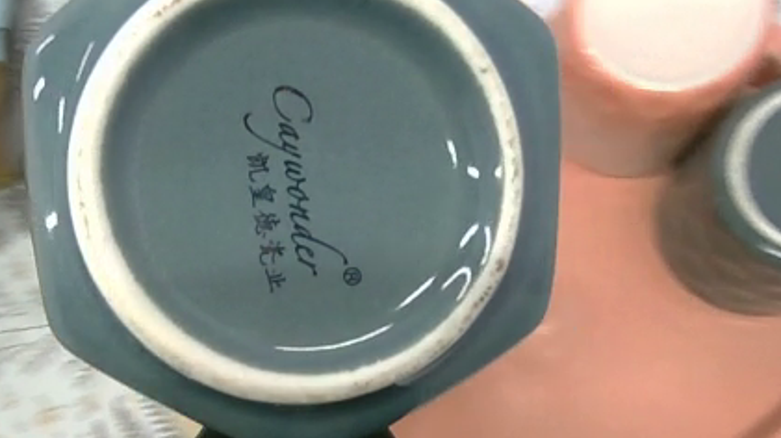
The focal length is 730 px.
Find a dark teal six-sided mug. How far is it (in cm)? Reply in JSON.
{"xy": [292, 112], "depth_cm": 7.8}
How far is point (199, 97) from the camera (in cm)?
7.6
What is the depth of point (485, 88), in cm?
7.5
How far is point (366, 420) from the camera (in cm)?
8.4
